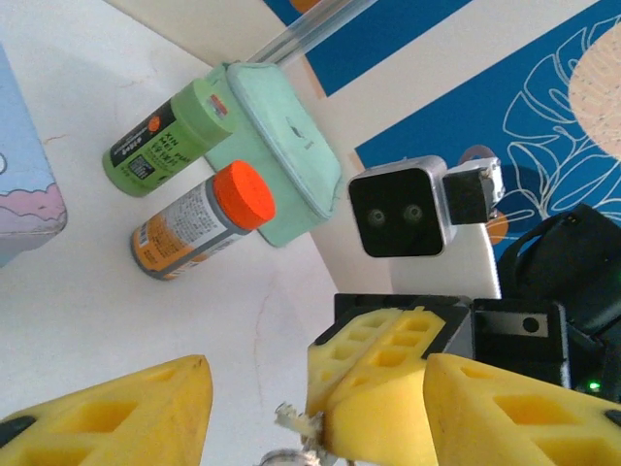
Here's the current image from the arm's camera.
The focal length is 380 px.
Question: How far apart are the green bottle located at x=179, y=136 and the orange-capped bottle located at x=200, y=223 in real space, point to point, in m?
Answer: about 0.073 m

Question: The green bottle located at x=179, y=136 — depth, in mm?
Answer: about 293 mm

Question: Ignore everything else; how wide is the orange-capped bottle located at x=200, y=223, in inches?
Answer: about 1.9 in

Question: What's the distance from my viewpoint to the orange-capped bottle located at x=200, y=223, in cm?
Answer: about 27.6 cm

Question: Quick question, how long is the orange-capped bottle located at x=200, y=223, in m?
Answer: about 0.118 m

